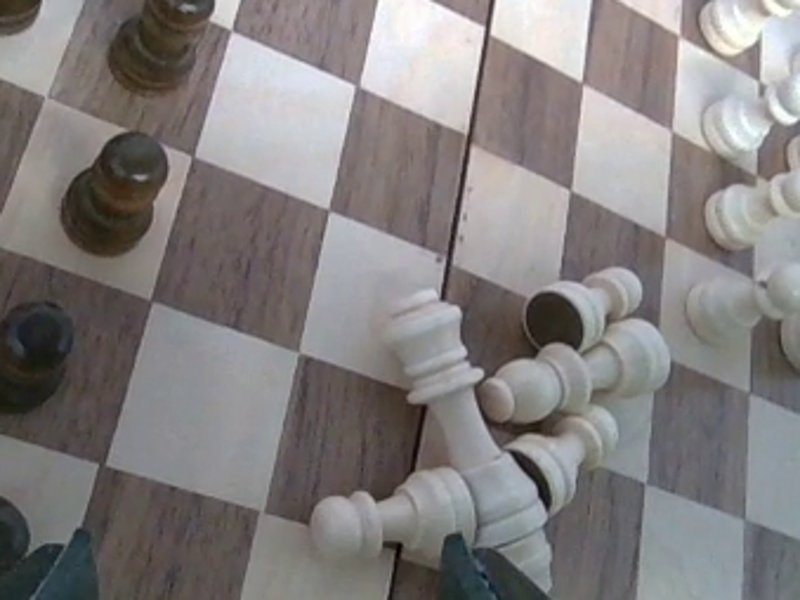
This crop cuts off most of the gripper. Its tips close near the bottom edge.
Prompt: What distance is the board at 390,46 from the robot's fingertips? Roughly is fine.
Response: About 14 centimetres straight-line.

